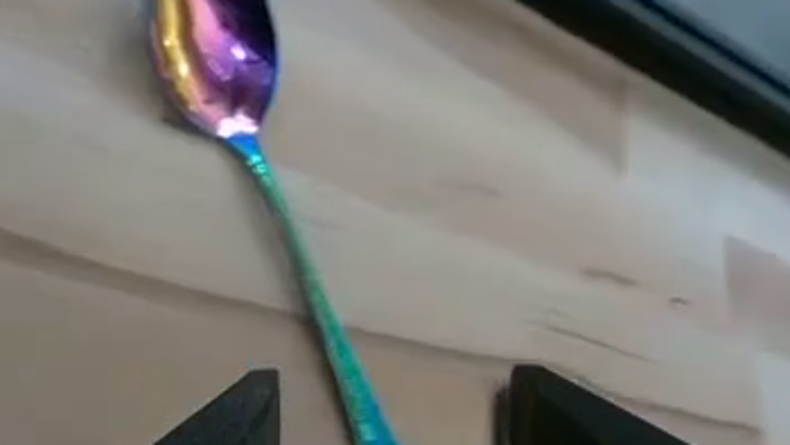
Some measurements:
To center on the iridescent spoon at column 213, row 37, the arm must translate left.
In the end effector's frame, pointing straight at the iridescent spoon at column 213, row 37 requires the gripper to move up.
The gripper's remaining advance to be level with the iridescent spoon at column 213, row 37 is 0.087 m.
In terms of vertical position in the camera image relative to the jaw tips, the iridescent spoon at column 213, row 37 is further up.
